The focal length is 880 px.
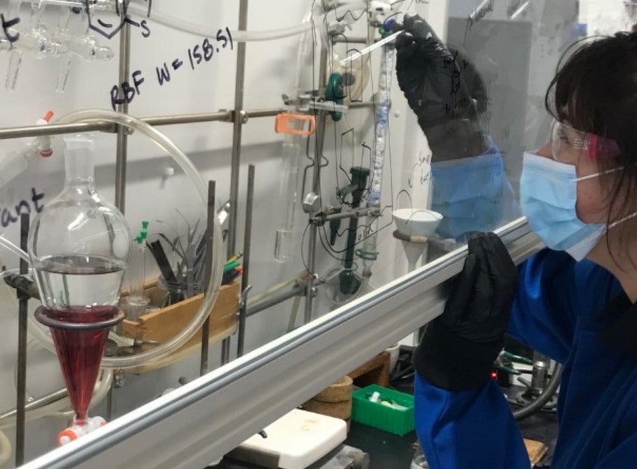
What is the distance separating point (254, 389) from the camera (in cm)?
75

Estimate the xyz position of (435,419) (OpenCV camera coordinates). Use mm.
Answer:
(149, 235, 1118)

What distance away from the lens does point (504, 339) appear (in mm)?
1168

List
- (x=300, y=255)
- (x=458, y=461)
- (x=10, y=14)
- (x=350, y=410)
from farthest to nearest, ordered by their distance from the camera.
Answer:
(x=350, y=410), (x=300, y=255), (x=458, y=461), (x=10, y=14)

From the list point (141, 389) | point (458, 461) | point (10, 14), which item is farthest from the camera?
point (458, 461)

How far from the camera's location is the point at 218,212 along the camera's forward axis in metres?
1.34

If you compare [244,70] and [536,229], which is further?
[244,70]

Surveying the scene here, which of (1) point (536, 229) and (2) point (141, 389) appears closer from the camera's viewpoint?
(2) point (141, 389)

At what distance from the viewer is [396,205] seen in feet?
4.58

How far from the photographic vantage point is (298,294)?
112 centimetres

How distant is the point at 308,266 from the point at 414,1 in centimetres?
45

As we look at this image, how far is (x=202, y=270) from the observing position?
1.20m

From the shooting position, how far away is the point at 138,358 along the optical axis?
0.90 meters

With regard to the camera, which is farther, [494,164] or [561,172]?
[494,164]

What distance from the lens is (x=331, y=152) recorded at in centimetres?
146

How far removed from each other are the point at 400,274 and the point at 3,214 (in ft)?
1.54

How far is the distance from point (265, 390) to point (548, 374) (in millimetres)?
1782

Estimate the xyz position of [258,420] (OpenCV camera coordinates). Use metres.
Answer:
(-0.05, 0.16, 0.76)

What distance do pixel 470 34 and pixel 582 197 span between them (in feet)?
1.56

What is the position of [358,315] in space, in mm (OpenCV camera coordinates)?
(43, 86, 936)

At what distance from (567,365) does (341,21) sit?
2.10ft

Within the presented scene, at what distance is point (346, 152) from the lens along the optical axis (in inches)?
57.1

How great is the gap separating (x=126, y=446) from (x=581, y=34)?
4.80ft
